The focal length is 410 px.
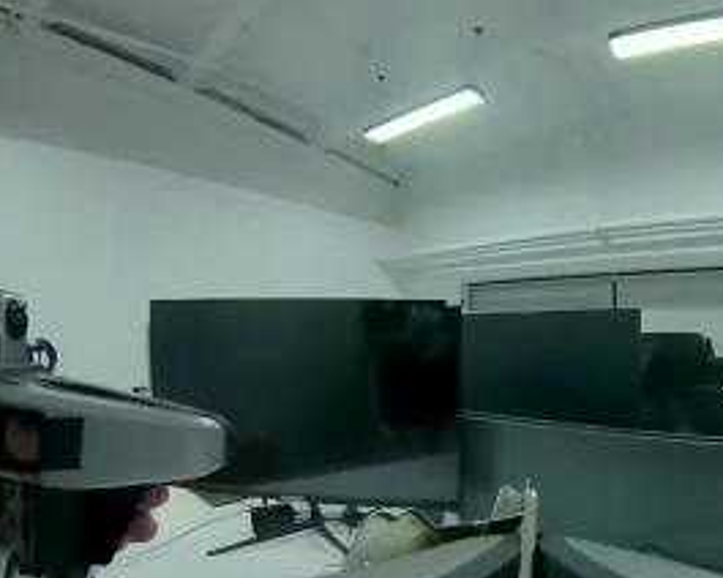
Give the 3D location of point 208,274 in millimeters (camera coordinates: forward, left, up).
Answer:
(3958, 1373, 142)

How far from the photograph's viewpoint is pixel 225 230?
4.085 metres

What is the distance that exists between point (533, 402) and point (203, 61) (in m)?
3.962

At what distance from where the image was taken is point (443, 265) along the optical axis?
4610 millimetres

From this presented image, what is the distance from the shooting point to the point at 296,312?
2.477 feet

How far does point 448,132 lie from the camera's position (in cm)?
426.1

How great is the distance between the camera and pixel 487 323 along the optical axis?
964mm

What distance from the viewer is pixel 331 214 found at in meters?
4.820

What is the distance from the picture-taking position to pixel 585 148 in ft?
10.889

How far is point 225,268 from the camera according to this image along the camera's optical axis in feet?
13.302

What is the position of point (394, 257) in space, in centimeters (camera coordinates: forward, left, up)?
(492.9, -36.6, 36.6)

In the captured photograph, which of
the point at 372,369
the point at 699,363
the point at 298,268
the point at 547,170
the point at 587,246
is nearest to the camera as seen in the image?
the point at 372,369

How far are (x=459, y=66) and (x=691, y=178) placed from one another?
7.069ft

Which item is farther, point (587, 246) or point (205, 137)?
point (205, 137)

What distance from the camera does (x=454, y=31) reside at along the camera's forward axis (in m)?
2.919

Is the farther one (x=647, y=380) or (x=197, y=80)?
(x=197, y=80)

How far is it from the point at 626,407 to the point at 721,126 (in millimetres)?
3169

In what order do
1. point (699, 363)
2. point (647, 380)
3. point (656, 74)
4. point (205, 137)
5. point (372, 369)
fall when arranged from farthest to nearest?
point (205, 137) > point (656, 74) > point (647, 380) > point (699, 363) > point (372, 369)

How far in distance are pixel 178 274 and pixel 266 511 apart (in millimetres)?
3287

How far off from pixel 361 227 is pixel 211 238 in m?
1.719

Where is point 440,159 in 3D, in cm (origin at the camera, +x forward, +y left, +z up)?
(487.9, -86.6, 156.1)

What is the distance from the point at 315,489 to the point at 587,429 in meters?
0.492

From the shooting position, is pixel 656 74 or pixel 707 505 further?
pixel 656 74
